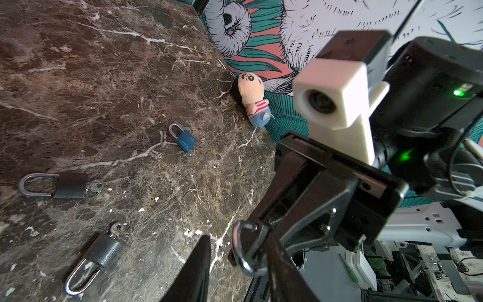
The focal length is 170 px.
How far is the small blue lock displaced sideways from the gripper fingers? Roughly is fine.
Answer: 105 millimetres to the left.
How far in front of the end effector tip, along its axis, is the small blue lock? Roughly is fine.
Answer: ~268 millimetres.
